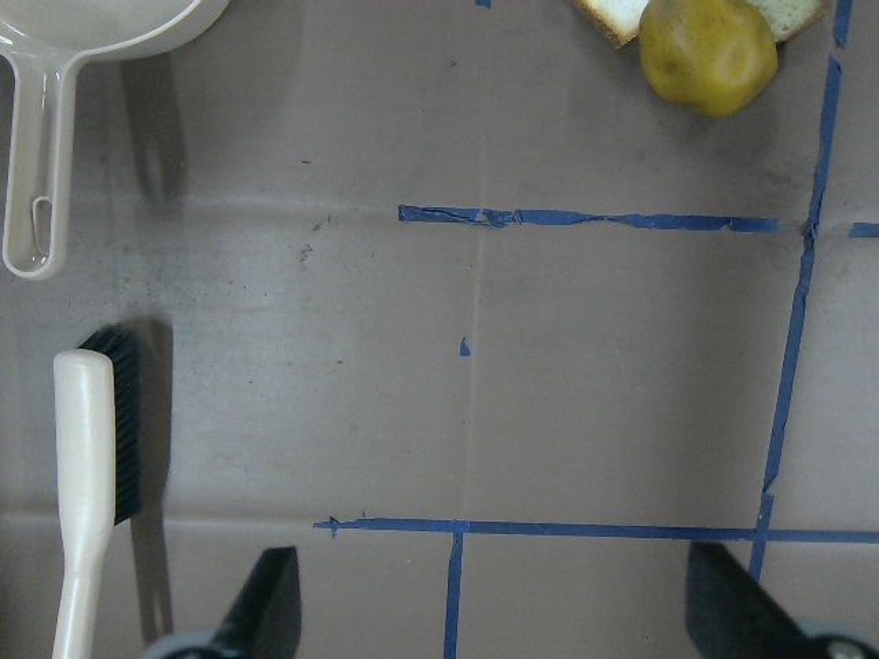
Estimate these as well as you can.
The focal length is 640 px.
If the wrist turned the camera away from the handle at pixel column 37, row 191, would it be turning left or right? right
Going to the handle and then back again, does the gripper move rightward first, in the camera's view? no
